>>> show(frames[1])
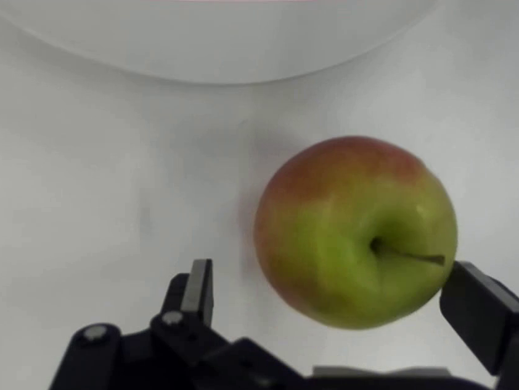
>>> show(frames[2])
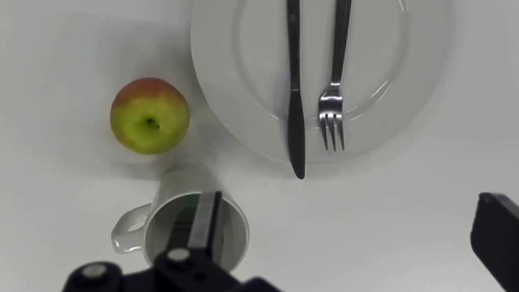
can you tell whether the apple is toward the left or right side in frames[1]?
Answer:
Right
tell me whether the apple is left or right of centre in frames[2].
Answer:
Left
